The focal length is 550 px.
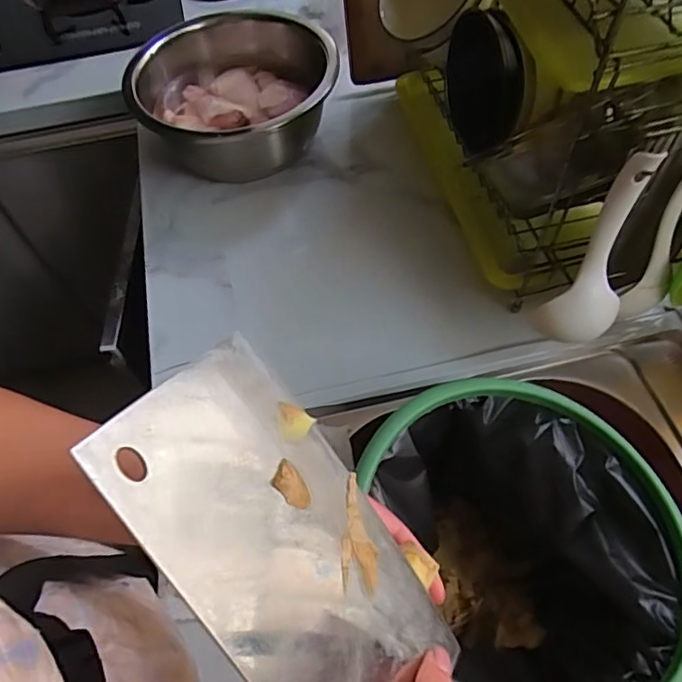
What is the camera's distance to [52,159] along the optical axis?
0.875 meters

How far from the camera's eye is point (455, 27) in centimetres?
57.7

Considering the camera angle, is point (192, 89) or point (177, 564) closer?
point (177, 564)

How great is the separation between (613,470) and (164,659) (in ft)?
1.101

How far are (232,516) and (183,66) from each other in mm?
708

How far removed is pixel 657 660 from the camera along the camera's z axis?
1.181 ft

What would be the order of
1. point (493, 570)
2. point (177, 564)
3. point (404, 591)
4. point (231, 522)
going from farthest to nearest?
point (493, 570) > point (404, 591) > point (231, 522) > point (177, 564)

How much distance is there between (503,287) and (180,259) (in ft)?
1.171

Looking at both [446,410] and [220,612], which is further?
[446,410]

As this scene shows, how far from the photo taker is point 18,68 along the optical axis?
2.697ft

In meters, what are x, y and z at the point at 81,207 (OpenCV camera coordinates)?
(-0.445, -0.228, 0.947)

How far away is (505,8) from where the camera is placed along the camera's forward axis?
50.8cm

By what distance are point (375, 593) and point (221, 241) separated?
482 mm

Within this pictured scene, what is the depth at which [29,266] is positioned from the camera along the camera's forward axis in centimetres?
100.2

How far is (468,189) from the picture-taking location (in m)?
0.623

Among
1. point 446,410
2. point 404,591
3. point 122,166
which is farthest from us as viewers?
point 122,166

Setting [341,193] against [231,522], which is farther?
[341,193]

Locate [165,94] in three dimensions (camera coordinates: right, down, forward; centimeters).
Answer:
(-22.3, -31.3, 70.3)

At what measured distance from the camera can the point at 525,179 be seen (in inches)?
19.50

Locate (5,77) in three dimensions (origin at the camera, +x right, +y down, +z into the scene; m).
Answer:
(-0.495, -0.389, 0.817)

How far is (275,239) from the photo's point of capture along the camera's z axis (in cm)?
65.1

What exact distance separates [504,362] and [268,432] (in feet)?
1.152

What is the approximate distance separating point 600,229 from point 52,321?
1.009 meters
